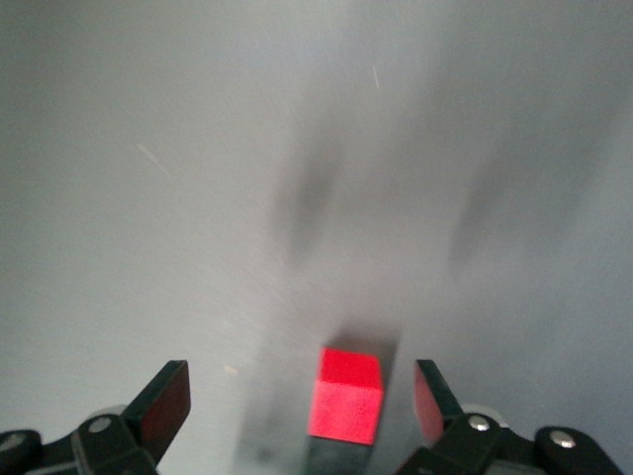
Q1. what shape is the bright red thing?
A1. It's a block with flat faces and straight edges.

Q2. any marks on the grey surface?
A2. a few faint light scratches

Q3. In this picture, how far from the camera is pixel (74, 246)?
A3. 226mm.

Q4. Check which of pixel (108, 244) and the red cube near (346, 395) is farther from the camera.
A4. Pixel (108, 244).

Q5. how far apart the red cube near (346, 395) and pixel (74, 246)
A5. 179mm.

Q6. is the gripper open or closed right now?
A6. It's open, with a wide gap between the fingers.

